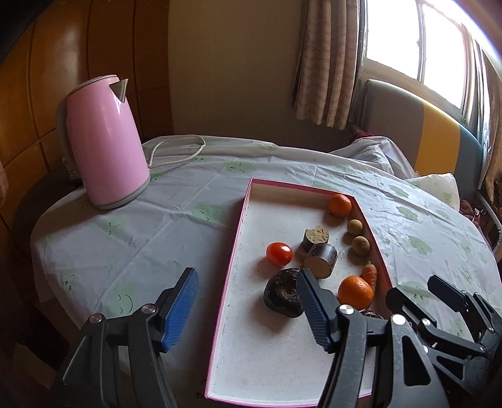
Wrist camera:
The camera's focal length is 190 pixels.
1. If the tangerine at (354, 291) slides right in the image, does the sideways gap between it and the pink electric kettle get smaller?
no
2. If the camera wanted to lean toward the pink electric kettle, which way would it lean, left or right?
left
3. If the image were rotated by two quarter turns, would the tangerine at (354, 291) sit on the left or right?
left
